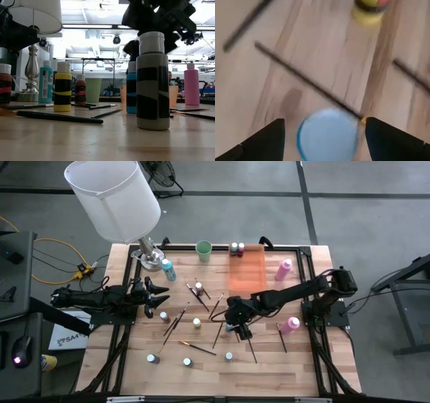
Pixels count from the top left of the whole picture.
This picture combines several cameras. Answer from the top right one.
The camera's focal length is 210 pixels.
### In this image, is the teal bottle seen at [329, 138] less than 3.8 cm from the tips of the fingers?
Yep

